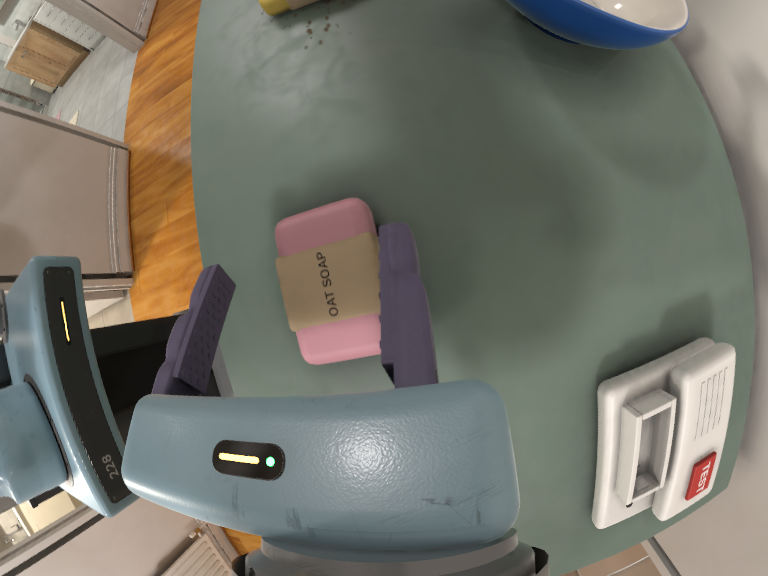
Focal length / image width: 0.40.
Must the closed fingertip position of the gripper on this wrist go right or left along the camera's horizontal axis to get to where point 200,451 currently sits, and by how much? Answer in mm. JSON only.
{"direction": "left", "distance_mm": 41}

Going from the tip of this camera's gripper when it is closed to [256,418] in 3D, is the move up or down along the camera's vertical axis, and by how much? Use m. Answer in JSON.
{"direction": "down", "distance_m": 0.046}

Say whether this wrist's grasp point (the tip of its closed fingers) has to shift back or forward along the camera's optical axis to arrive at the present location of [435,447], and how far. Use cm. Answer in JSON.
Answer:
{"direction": "back", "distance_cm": 6.9}

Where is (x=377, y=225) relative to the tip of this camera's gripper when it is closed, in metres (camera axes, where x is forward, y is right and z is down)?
(0.051, -0.003, -0.017)

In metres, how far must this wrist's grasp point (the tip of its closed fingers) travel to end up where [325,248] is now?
0.040

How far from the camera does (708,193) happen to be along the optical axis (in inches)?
5.05

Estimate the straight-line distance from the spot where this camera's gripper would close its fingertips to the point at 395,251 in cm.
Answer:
1.9

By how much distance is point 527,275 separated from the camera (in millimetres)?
157

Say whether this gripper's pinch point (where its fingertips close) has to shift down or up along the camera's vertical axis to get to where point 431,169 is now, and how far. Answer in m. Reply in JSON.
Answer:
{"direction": "up", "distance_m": 0.048}

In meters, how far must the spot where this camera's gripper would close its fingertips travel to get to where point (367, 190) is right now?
0.064

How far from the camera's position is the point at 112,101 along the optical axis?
48.94 inches

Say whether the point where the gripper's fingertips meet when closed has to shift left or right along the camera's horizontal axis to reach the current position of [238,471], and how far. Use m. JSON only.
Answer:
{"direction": "left", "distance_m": 0.029}

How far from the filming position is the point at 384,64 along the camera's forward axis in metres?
0.163

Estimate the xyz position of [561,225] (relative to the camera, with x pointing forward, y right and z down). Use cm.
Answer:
(15.2, 9.9, -3.5)

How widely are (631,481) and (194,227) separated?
55.99 inches

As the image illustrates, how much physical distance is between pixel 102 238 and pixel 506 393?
167.5cm

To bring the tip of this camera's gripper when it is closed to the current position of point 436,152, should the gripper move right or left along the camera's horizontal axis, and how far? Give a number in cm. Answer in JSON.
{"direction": "right", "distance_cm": 3.0}

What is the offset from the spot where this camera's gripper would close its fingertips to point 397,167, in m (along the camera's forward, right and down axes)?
(0.048, 0.008, -0.050)

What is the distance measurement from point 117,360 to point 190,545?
4.189ft

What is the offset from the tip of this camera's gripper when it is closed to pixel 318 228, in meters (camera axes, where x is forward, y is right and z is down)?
(0.029, -0.031, -0.011)
